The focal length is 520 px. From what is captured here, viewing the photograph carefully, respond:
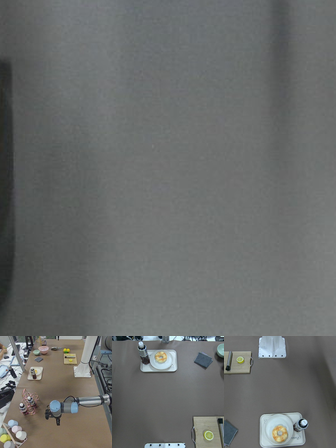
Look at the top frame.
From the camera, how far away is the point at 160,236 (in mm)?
287

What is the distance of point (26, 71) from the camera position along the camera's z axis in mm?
289

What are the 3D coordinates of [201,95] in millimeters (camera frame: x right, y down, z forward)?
(18, -39, 289)

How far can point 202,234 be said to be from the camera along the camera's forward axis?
0.29 metres

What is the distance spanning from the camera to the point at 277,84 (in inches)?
11.40

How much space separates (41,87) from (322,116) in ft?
0.51

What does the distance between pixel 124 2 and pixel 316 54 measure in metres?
0.11

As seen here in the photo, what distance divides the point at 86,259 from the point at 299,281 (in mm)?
117

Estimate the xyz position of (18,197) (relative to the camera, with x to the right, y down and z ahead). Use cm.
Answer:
(-8.2, 1.6, 28.7)

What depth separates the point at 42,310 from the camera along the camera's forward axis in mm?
286

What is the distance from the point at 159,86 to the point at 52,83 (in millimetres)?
59

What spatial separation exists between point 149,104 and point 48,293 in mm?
118

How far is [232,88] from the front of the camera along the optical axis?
0.29m

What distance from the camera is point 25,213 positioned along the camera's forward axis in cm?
28.7

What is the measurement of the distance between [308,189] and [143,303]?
11.0 centimetres

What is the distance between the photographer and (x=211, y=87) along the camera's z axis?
289 millimetres

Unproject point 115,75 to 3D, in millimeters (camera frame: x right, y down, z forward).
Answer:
(-29, -51, 289)

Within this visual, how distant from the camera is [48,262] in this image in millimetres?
286
